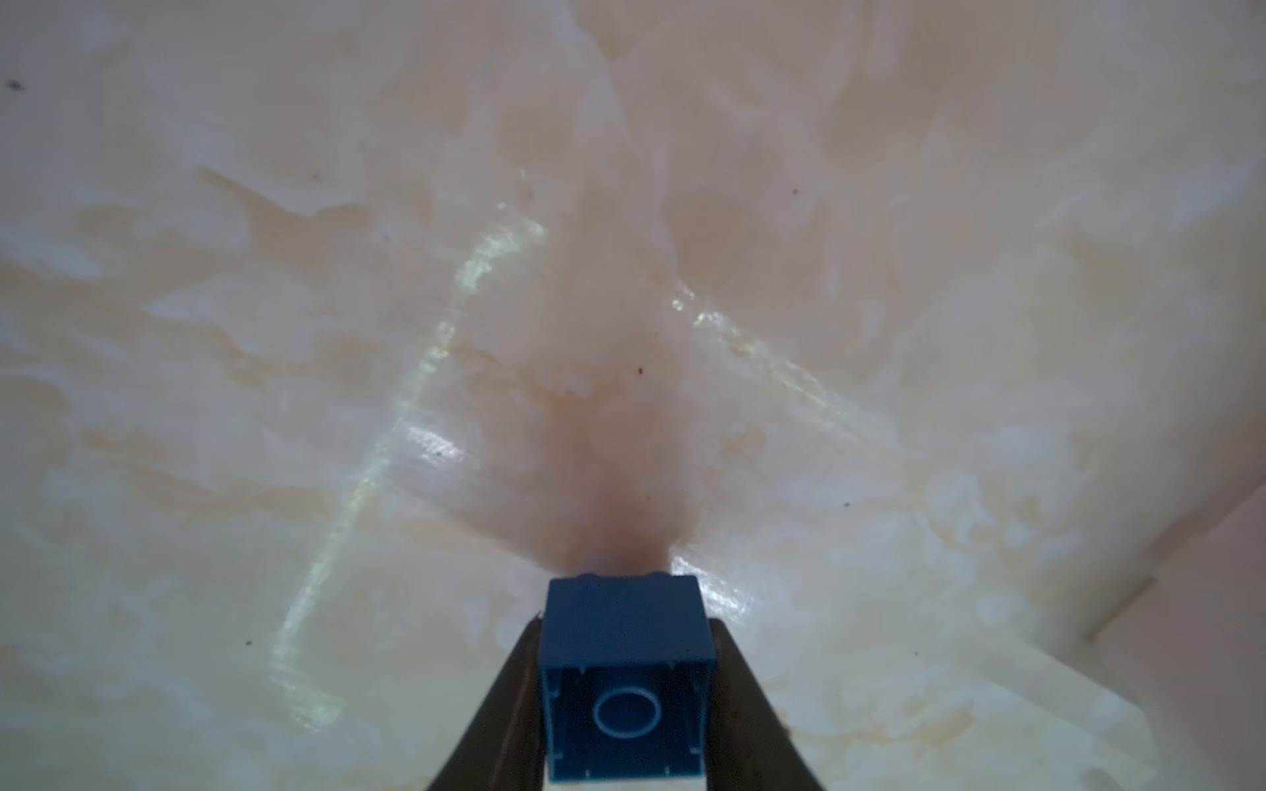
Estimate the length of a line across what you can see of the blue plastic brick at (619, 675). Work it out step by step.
Real span ≈ 3.0 cm
Opposite edges: (540, 679), (712, 672)
Apparent span = √((712 − 540)² + (679 − 672)²) = 172 px
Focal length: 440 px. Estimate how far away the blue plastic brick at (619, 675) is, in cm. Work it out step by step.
Depth = focal length × real span ÷ apparent span = 440 × 3.0 ÷ 172 = 7.7 cm
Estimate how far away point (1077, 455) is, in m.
0.109
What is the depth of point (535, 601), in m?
0.112
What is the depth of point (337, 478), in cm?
9.8
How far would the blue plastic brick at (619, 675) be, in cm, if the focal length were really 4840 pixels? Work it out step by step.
Depth = focal length × real span ÷ apparent span = 4840 × 3.0 ÷ 172 = 84.4 cm
